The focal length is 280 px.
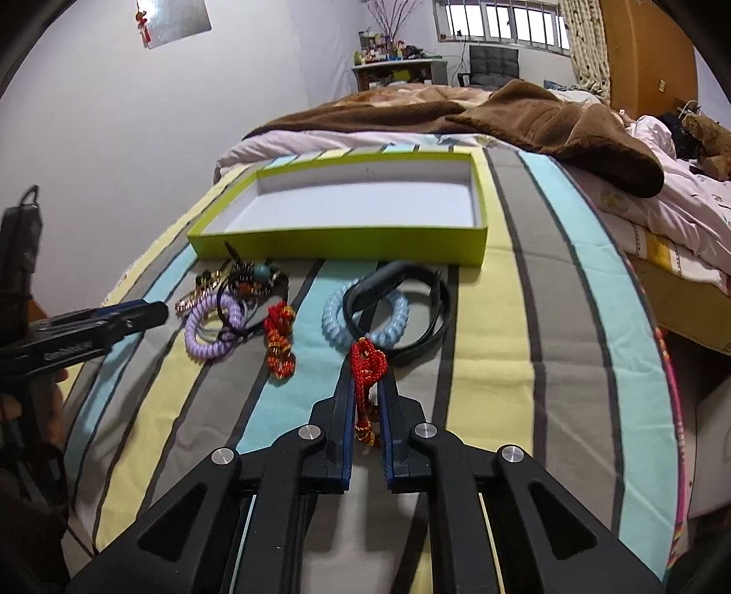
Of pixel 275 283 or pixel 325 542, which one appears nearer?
pixel 325 542

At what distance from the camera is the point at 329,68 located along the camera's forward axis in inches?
63.11

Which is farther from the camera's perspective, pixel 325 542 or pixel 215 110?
pixel 215 110

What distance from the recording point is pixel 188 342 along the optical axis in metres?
0.177

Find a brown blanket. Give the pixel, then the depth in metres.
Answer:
(501, 114), 0.506 metres

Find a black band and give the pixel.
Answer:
[410,315]

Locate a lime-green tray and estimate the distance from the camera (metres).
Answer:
(338, 241), 0.202 metres

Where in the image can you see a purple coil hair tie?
(211,327)

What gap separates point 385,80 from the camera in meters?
1.933

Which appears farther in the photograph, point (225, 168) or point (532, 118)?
point (225, 168)

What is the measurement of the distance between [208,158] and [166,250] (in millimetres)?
1239

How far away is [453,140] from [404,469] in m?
0.593

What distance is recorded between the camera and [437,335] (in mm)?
148

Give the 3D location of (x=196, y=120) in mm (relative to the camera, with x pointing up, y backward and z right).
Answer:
(941, -1000, -844)

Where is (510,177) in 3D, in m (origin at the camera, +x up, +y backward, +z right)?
(0.154, -0.276, 0.175)

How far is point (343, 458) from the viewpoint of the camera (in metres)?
0.066

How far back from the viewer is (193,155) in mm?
1079

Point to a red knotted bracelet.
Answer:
[280,336]

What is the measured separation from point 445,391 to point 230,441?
0.119m

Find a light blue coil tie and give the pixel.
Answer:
[365,315]

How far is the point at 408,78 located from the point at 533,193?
2.514 m

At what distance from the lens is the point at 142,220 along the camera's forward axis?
38.08 inches

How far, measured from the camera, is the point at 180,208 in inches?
44.61
